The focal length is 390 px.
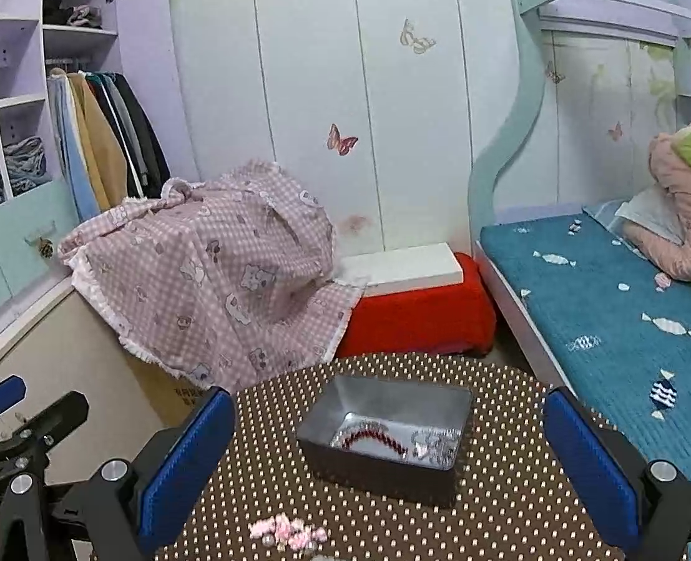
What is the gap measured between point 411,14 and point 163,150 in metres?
1.117

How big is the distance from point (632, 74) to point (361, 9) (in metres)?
1.220

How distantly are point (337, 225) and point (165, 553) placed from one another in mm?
1434

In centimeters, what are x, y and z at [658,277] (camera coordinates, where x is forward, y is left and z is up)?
(95.9, -102.2, 1.3)

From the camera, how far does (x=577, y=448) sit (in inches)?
3.08

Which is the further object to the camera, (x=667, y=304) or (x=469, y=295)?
(x=469, y=295)

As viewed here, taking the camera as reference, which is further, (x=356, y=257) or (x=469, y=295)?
(x=356, y=257)

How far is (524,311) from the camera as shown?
103.9 centimetres

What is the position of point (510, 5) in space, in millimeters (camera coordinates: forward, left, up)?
(1141, -622, 1108)

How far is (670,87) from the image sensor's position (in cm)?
116.4

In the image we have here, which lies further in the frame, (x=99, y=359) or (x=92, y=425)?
(x=99, y=359)

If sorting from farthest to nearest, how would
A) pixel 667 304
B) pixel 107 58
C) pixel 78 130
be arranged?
pixel 107 58
pixel 78 130
pixel 667 304

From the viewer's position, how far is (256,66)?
132.9 cm

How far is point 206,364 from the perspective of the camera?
38.67 inches

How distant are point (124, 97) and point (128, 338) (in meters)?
0.903

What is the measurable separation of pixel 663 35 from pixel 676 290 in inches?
49.74

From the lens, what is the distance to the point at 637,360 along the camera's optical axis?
69.8 centimetres

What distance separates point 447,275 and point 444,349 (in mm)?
297

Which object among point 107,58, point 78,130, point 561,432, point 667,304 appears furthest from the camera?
point 107,58

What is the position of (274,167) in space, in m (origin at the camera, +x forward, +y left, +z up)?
(1.396, 0.273, 0.423)

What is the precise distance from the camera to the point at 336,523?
29.3 centimetres

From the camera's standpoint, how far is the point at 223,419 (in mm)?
104

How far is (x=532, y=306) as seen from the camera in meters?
1.021
